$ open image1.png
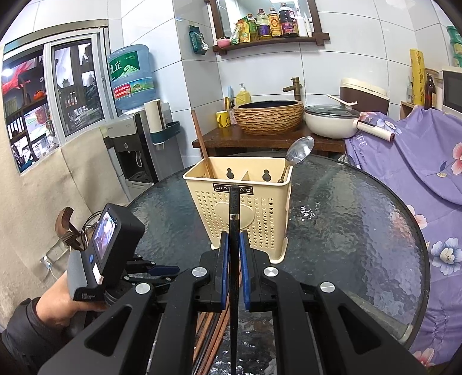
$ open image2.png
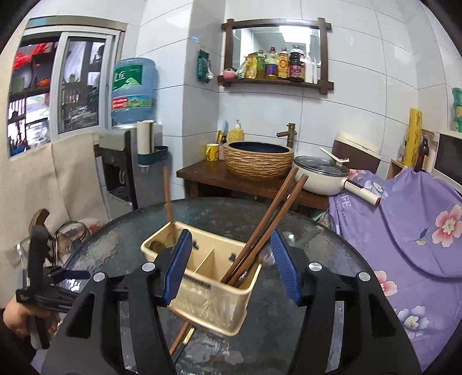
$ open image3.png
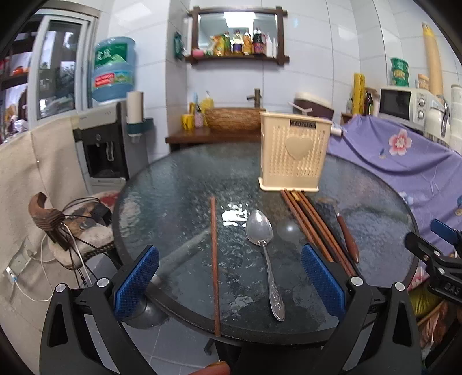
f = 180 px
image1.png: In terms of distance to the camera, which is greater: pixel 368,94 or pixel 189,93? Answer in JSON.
{"result": "pixel 189,93"}
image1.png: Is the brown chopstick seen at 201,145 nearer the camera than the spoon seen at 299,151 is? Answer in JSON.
{"result": false}
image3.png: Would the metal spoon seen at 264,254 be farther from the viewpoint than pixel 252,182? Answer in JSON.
{"result": false}
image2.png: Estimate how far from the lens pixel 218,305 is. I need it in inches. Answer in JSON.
{"result_in": 6.9}
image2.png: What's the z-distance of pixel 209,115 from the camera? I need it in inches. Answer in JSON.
{"result_in": 45.0}
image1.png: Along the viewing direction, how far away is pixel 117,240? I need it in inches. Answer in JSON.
{"result_in": 5.7}
